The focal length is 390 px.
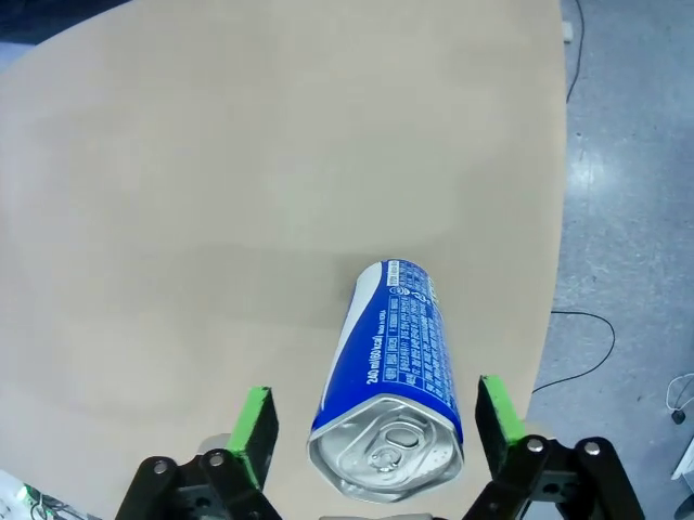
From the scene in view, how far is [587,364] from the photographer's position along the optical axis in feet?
3.920

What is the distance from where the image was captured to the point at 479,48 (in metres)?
0.187

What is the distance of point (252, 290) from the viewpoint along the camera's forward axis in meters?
0.253

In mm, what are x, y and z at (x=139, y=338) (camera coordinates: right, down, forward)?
(-166, 58, 281)

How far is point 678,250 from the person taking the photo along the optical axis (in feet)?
3.322

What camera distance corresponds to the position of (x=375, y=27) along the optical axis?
0.191m

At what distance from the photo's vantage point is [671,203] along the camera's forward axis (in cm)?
96.9

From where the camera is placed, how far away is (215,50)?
0.204m

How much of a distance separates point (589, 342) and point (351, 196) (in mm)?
1309

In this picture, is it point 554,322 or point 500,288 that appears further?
point 554,322

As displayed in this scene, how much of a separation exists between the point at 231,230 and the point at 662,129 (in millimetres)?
1347

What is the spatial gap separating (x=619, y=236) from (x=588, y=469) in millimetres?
1279

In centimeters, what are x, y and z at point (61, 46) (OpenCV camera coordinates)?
(-22.0, -17.1, 20.9)

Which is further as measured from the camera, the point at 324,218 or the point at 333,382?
the point at 324,218

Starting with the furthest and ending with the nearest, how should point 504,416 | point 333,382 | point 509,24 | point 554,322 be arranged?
1. point 554,322
2. point 509,24
3. point 333,382
4. point 504,416

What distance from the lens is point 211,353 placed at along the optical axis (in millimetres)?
275

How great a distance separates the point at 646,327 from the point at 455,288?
1383 mm

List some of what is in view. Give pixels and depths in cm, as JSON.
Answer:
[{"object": "blue can", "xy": [393, 358], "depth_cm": 12.8}]
